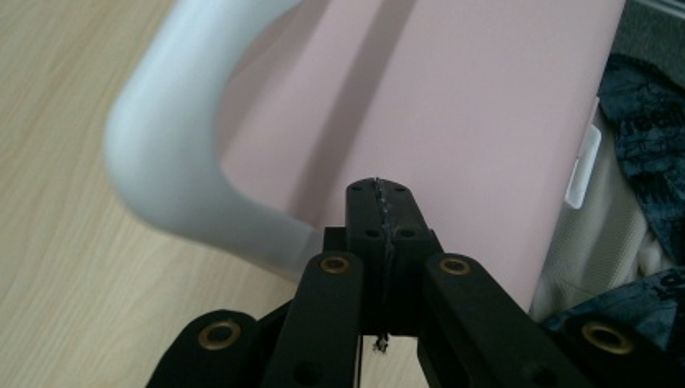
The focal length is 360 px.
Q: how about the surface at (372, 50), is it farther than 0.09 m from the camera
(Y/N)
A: Y
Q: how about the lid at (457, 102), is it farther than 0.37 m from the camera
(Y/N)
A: N
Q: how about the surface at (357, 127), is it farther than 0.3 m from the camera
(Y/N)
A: N
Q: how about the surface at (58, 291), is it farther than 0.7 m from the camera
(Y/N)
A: N
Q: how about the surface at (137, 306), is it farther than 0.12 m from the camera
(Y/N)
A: Y
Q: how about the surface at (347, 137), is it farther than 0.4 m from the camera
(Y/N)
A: N
